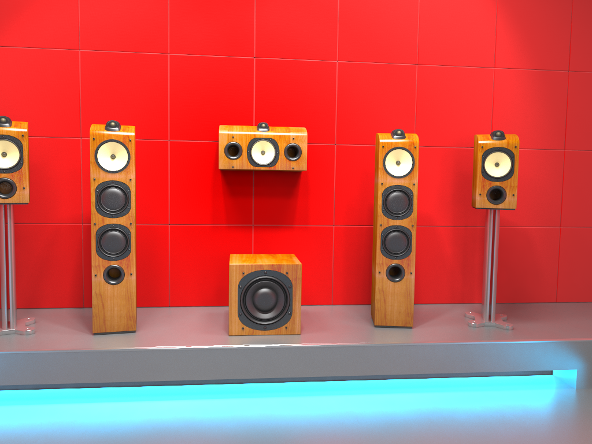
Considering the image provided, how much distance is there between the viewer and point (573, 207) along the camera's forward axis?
11.0 feet

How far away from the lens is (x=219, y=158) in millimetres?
2840

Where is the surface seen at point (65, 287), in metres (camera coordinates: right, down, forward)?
(-1.36, 0.39, 3.02)

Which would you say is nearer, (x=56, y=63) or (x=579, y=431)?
(x=579, y=431)

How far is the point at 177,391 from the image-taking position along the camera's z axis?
8.09 ft

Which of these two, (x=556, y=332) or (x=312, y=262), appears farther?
(x=312, y=262)

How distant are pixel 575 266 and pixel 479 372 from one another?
3.93ft

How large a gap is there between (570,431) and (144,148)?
2569 millimetres

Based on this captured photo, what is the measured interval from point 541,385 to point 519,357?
24 cm

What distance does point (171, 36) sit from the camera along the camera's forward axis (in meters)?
2.98

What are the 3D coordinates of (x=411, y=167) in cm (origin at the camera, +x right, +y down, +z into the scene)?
(60, -28, 265)

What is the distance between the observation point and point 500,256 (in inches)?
131

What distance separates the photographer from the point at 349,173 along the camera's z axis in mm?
3162

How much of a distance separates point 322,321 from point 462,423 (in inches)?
36.1

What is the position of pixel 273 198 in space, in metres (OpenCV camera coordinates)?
(-0.14, -0.14, 3.12)

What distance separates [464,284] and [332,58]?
1649mm

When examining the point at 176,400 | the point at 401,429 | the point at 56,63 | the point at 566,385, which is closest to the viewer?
the point at 401,429

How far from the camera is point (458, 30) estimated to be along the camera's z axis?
3172 millimetres

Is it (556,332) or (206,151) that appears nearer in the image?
(556,332)

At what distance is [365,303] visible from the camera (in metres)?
3.24

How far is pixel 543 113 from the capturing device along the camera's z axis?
3.27 meters

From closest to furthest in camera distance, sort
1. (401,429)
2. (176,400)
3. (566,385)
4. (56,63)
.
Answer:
(401,429)
(176,400)
(566,385)
(56,63)

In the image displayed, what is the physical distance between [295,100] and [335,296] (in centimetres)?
123
